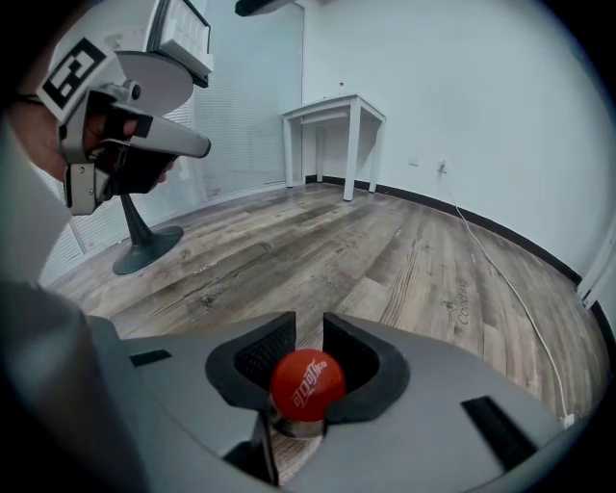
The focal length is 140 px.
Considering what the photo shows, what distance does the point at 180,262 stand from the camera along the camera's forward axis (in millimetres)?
428

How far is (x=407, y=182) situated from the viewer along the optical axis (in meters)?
1.17

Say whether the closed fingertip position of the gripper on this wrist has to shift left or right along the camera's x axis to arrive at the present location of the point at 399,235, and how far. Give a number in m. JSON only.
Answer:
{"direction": "right", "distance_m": 0.437}

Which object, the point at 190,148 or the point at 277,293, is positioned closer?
the point at 190,148

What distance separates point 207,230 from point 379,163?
1.53m

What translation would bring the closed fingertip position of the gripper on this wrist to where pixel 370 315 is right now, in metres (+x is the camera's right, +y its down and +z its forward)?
(0.145, 0.122, 0.195)

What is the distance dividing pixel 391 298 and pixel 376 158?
54.20 inches

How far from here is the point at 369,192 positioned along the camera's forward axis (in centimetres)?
141.8

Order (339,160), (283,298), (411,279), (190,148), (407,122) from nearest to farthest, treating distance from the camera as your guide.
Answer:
(190,148), (283,298), (411,279), (407,122), (339,160)

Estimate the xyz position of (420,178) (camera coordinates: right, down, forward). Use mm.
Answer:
(996, -561, 1075)

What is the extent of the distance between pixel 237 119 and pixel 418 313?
1596mm

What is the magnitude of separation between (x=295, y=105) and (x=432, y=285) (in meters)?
1.85

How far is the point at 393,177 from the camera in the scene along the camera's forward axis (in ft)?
4.09

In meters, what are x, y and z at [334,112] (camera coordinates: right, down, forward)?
(0.180, -0.966, 0.874)

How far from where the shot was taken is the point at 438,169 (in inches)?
36.62

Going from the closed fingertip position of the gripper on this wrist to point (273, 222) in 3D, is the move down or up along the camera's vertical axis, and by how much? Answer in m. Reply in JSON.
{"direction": "up", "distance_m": 0.141}

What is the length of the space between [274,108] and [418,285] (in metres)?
1.70

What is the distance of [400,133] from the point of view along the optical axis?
1.01m

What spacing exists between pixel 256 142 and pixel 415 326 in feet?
5.16

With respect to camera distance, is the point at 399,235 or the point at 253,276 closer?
the point at 253,276

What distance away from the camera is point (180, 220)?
786 mm

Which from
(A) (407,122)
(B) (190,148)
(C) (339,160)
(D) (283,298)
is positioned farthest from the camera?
(C) (339,160)

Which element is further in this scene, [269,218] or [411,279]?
[269,218]

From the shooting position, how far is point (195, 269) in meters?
0.41

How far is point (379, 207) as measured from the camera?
98.6 centimetres

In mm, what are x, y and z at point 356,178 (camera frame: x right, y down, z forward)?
(518, -695, 1520)

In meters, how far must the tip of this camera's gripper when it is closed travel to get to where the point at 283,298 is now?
0.26
